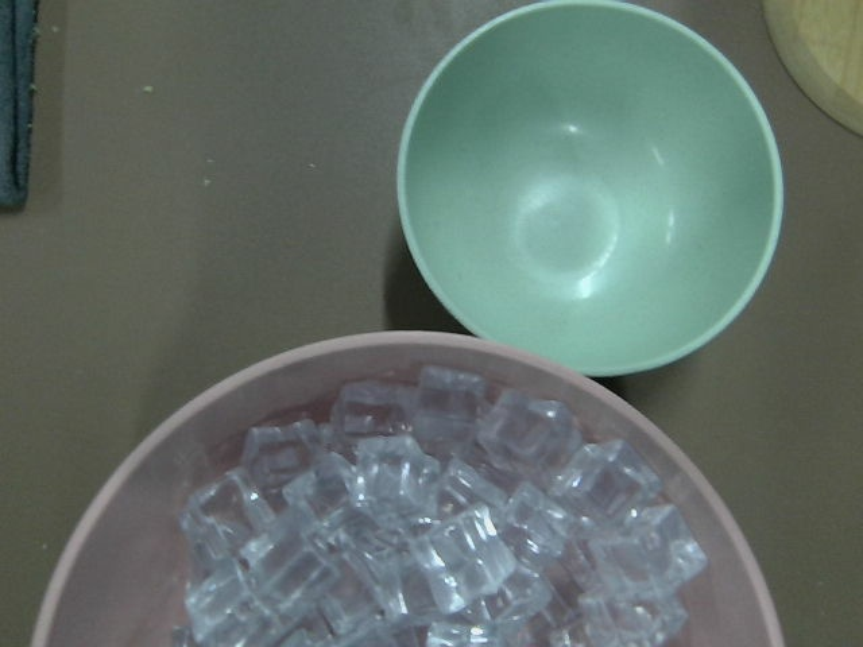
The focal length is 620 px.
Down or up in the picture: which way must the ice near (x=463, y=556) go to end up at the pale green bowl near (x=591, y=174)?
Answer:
up
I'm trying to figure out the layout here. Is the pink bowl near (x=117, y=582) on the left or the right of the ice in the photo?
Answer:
left
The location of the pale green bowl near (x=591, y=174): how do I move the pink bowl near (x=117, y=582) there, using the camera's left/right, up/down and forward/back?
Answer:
right by 16.3 centimeters / up by 14.2 centimeters / forward by 8.6 centimeters
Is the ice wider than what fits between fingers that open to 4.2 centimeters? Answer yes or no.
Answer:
no
